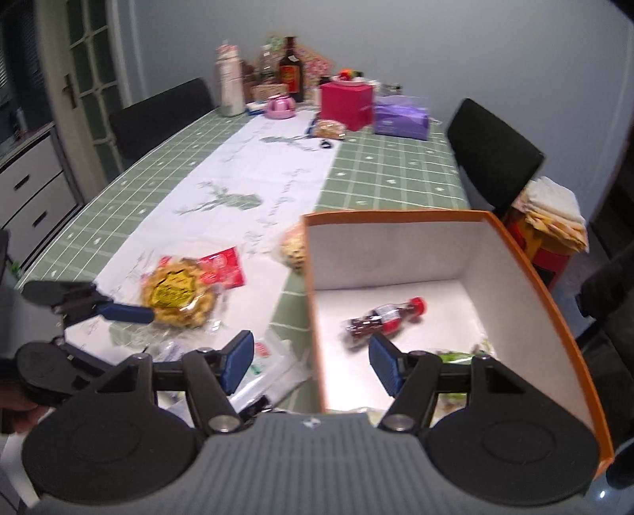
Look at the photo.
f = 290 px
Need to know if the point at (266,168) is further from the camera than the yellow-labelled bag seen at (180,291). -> yep
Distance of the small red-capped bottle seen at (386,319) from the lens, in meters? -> Its depth is about 0.292 meters.
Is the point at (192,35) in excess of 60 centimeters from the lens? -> yep
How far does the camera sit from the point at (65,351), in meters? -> I'd say 0.146 meters.
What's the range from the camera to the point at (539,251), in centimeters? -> Close to 76.6 centimeters.
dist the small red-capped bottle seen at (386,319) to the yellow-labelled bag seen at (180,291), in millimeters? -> Best guess: 228 millimeters.
